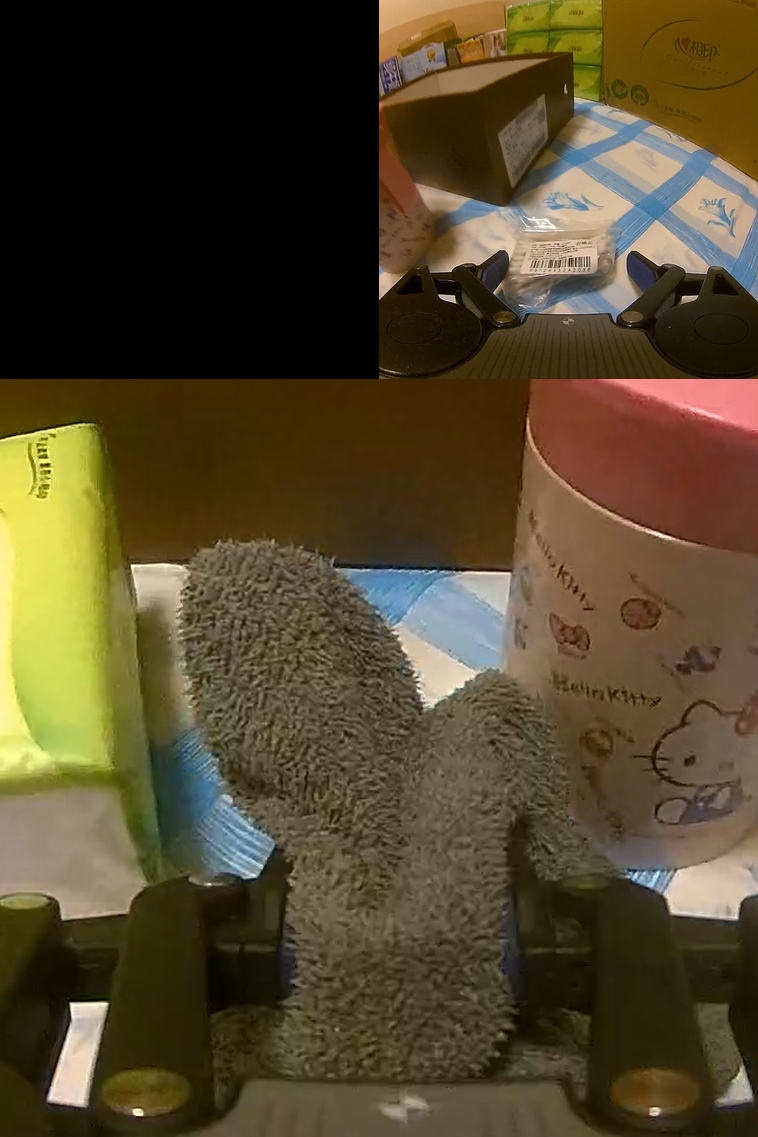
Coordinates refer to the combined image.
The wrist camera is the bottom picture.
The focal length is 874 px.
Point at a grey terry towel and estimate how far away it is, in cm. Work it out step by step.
Position in the image: (363, 780)
Endpoints: (261, 827), (561, 770)
Apparent span = sqrt((561 - 261)^2 + (827 - 770)^2) = 305 px
Physical span ≈ 4.9 cm
Depth = focal length * physical span / apparent span = 874 * 4.9 / 305 = 14.0 cm
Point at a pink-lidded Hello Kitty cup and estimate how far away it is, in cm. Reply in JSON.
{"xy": [707, 582], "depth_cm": 16.1}
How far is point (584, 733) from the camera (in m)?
0.202
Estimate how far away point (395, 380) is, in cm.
25.8
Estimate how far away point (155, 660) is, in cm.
28.0
